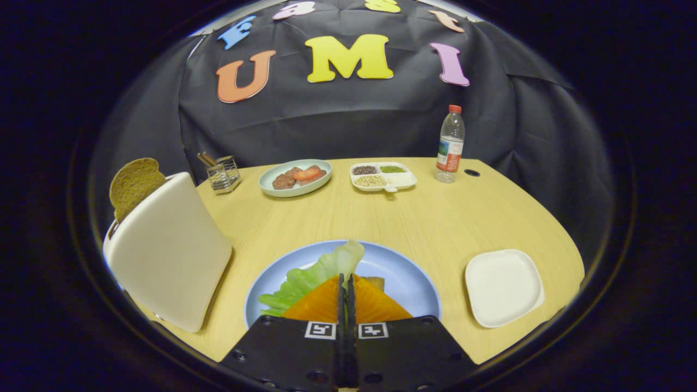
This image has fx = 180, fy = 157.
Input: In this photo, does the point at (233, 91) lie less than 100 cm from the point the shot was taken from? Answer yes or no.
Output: yes
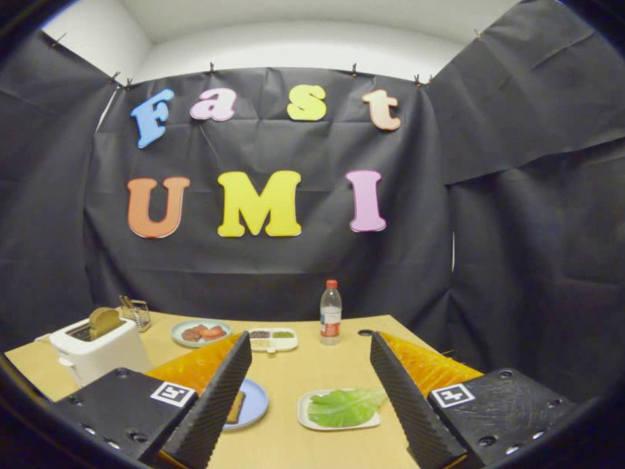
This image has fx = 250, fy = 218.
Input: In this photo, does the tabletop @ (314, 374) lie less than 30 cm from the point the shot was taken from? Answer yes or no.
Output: no
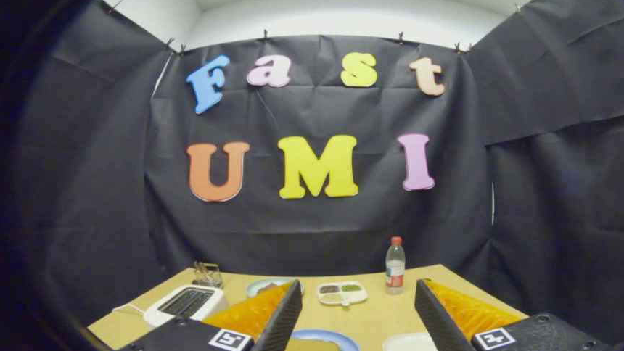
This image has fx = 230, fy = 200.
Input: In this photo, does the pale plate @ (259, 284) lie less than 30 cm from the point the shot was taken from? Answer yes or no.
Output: no
